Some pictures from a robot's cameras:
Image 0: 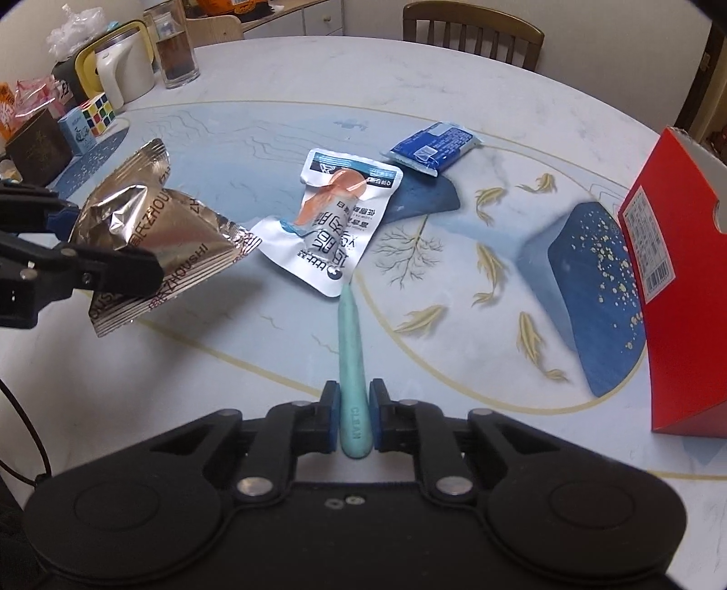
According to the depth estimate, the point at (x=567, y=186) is 257 millimeters from the camera.
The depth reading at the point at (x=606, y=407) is 159 millimeters.
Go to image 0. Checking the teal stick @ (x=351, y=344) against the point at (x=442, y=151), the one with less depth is the teal stick @ (x=351, y=344).
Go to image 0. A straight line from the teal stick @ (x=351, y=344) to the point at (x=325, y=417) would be 77 millimeters long.
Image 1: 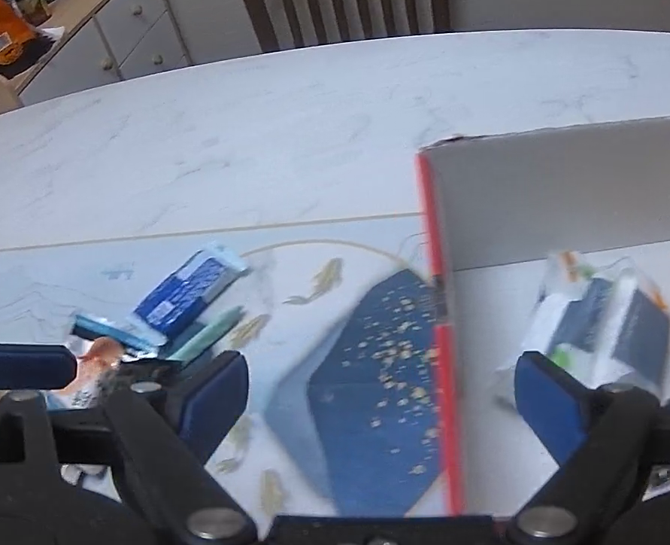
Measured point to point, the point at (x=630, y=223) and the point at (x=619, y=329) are 105 millimeters apart.
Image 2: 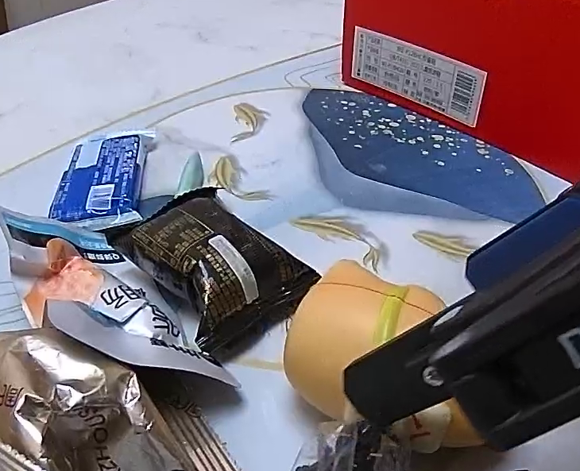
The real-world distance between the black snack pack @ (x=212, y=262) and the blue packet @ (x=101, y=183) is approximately 105 millimeters.
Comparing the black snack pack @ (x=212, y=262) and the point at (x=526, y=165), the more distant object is the point at (x=526, y=165).
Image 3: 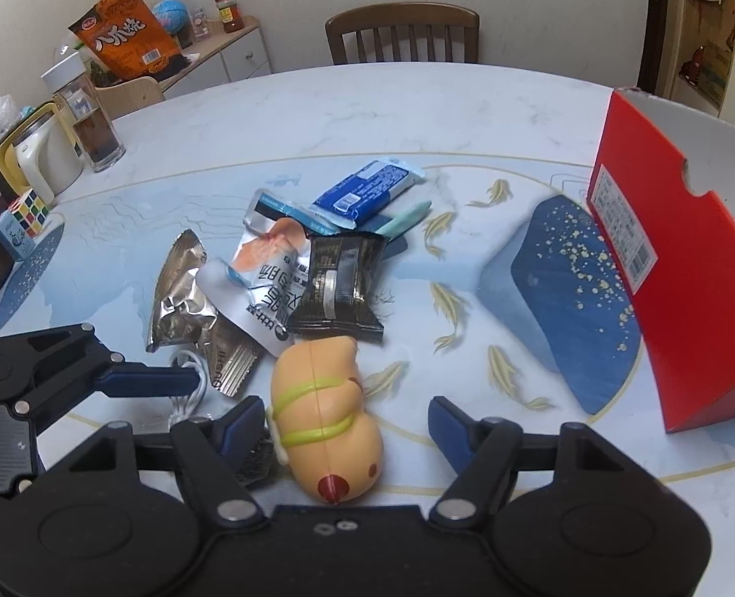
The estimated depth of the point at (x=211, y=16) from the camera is 884 millimeters.
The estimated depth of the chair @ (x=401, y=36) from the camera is 930 millimeters.
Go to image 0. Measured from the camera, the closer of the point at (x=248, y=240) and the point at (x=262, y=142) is the point at (x=248, y=240).
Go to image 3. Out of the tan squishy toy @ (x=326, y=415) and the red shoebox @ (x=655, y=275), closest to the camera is the tan squishy toy.
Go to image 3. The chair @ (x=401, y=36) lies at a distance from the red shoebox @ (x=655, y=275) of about 1089 millimeters.
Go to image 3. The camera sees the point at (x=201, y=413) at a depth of 198 millimeters.
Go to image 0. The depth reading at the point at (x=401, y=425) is 100 millimeters.
